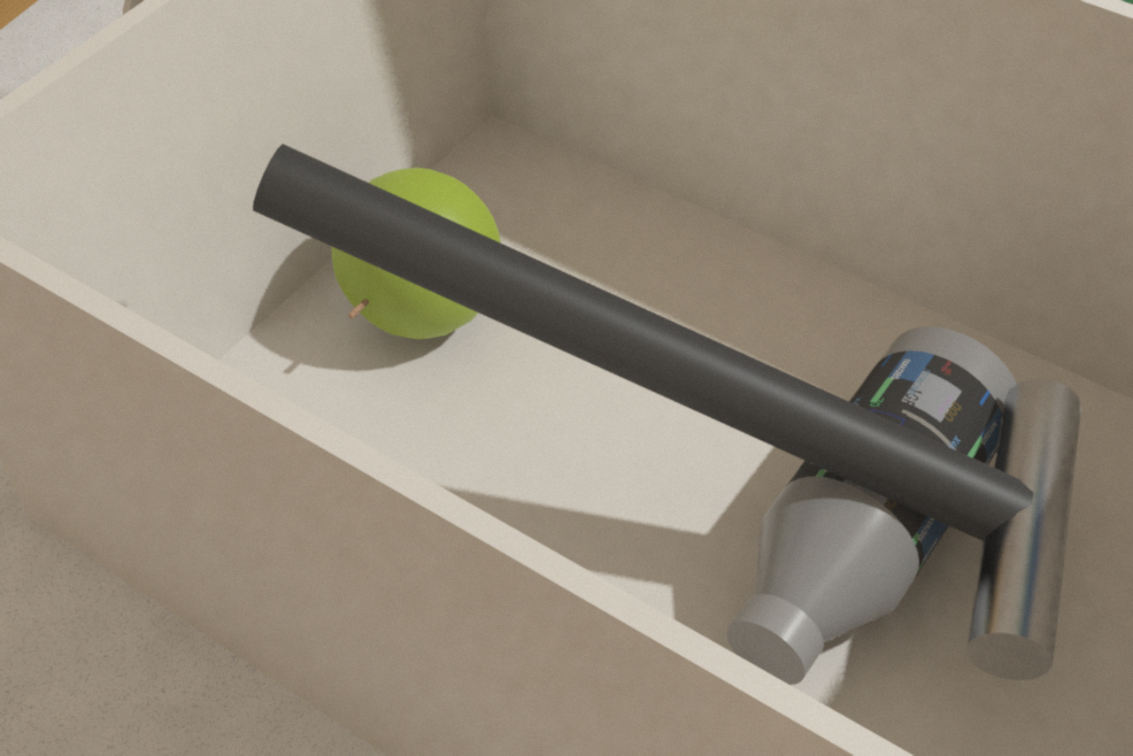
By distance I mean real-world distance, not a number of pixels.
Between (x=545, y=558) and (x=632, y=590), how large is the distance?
19.6 cm

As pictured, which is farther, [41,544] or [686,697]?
[41,544]

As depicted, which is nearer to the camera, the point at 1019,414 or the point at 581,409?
the point at 1019,414

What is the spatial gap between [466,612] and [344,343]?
258 mm

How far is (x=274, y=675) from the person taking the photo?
0.540 metres

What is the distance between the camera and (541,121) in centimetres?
72.6

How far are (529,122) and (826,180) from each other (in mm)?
160

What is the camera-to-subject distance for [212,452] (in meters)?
0.442

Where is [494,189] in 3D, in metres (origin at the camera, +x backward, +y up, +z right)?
(-0.709, 0.088, -0.033)

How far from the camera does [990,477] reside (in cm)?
51.5

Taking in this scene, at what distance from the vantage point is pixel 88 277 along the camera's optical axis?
0.553 metres

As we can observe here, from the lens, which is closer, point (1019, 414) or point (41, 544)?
point (1019, 414)

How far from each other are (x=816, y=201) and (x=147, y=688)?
335 millimetres

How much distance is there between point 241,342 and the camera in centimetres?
64.8

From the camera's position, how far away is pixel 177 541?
51.0cm

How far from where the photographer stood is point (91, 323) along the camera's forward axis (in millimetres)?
433

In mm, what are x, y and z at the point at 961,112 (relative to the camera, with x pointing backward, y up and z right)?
(-579, 100, 149)
